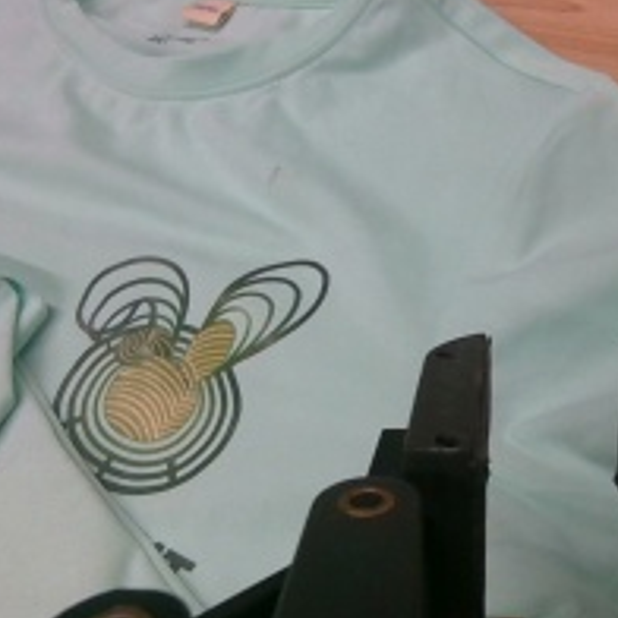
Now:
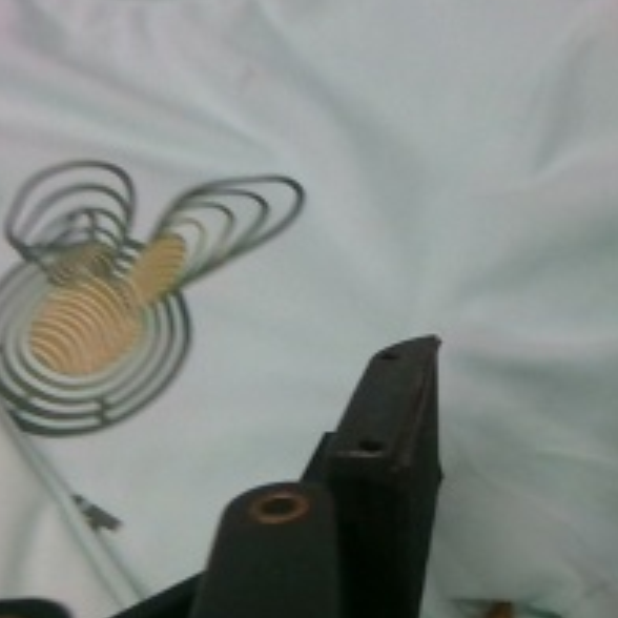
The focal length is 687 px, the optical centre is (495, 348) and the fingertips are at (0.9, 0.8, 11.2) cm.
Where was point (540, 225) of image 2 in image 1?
[527, 304]
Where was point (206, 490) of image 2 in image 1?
[263, 535]
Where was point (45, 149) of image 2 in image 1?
[106, 243]
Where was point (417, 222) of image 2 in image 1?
[426, 303]
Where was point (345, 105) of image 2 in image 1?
[360, 196]
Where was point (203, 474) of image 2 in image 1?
[258, 521]
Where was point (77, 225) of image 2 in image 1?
[139, 312]
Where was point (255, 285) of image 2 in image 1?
[293, 361]
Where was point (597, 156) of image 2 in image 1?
[572, 241]
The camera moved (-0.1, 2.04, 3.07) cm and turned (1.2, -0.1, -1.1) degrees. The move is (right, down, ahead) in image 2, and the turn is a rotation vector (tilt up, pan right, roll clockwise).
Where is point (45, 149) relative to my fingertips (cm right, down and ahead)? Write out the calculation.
Match in image 1: (106, 243)
Lens distortion: small
With the camera's turn undone = (106, 243) rotated by (-1.2, 0.1, 1.1) degrees = (111, 250)
Shift in y = 250 - 149 = 101 px
Pixels from centre = 250 - 348 = -98 px
Depth = (focal length × move down - pixels from centre × move ahead) / shift = (687 × 2.04 - (-98) × 3.07) / 101 = (1401.48 - (-300.86)) / 101 = 1702.34 / 101 = 16.9 cm
Right of the camera = (x - centre x) × depth / focal length = (45 - 495) × 16.9 / 687 = -11.1 cm
Down from the camera = (y - centre y) × depth / focal length = (149 - 348) × 16.9 / 687 = -4.9 cm
From the fingertips = (right, down, depth) - fingertips = (-11.1, -4.9, 16.9) - (0.9, 0.8, 11.2) = (-12.0, -5.7, 5.7) cm
Between the fingers? no
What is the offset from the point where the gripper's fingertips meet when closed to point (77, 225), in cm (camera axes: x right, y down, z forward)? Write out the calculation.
Match in image 1: (139, 312)
Lens distortion: small
With the camera's turn undone = (139, 312) rotated by (-1.2, 0.1, 1.1) degrees = (141, 320)
Shift in y = 320 - 225 = 95 px
Pixels from centre = 320 - 348 = -28 px
Depth = (focal length × move down - pixels from centre × move ahead) / shift = (687 × 2.04 - (-28) × 3.07) / 95 = (1401.48 - (-85.96)) / 95 = 1487.44 / 95 = 15.7 cm
Right of the camera = (x - centre x) × depth / focal length = (77 - 495) × 15.7 / 687 = -9.6 cm
Down from the camera = (y - centre y) × depth / focal length = (225 - 348) × 15.7 / 687 = -2.8 cm
From the fingertips = (right, down, depth) - fingertips = (-9.6, -2.8, 15.7) - (0.9, 0.8, 11.2) = (-10.5, -3.6, 4.5) cm
Between the fingers? no
